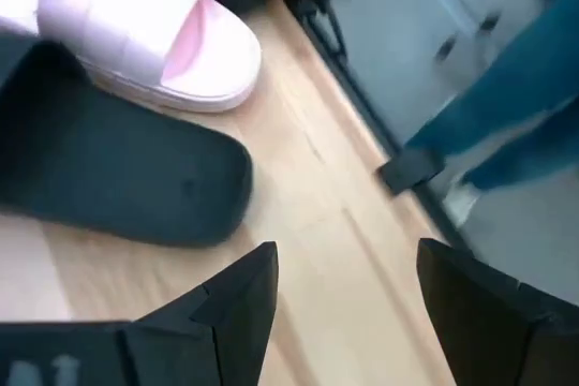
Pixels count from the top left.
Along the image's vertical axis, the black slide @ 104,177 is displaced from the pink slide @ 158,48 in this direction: down.
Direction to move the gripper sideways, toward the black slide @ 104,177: left.
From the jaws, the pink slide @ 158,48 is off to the left as seen in the photo.
